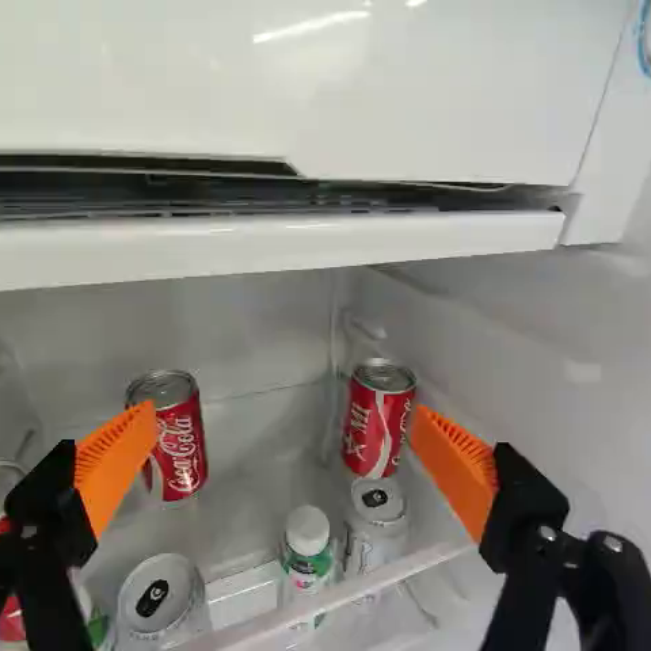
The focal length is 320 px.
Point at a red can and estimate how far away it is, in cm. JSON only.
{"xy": [172, 450], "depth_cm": 25.6}
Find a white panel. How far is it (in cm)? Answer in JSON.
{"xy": [248, 102], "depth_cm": 8.1}
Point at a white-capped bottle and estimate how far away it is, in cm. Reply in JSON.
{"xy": [307, 532], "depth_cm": 29.9}
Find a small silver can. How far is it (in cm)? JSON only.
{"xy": [377, 522], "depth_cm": 29.3}
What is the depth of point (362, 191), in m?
0.114
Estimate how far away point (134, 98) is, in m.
0.073
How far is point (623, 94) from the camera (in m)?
0.119
